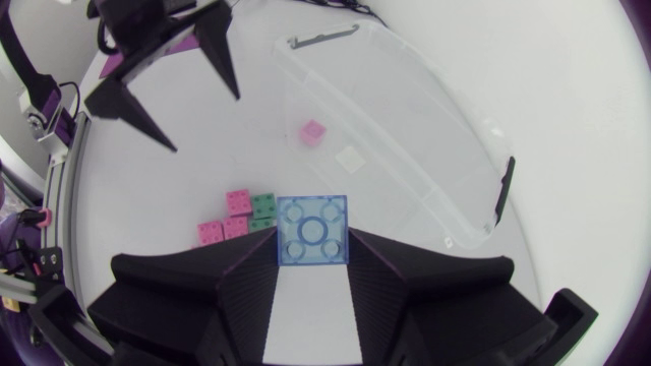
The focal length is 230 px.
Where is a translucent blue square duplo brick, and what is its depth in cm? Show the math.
Location: (312, 231)
Edges: (312, 197), (313, 265)
Size in the image = sqrt((313 - 312)^2 + (265 - 197)^2) = 68 px
True size: about 2.9 cm
Depth = focal length * true size / size in the image = 230 * 2.9 / 68 = 9.8 cm
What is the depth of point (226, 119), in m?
0.365
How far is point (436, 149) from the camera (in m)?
0.318
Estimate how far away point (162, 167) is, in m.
0.302
